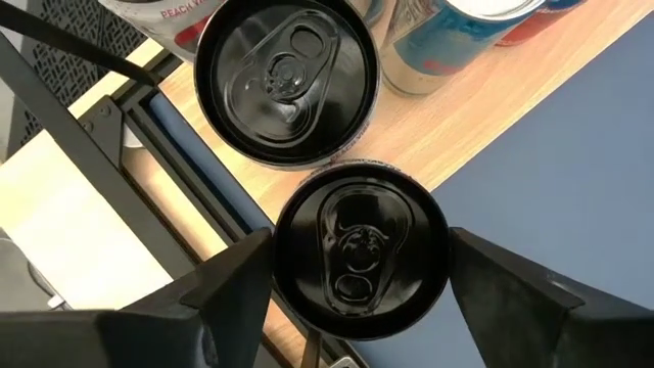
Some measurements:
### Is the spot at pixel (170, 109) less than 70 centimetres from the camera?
Yes

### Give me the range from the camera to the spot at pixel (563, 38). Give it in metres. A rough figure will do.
0.25

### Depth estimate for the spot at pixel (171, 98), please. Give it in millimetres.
259

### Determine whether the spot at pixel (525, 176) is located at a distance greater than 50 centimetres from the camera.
No

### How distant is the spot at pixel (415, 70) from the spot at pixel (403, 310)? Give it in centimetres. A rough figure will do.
13

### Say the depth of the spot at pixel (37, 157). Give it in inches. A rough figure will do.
12

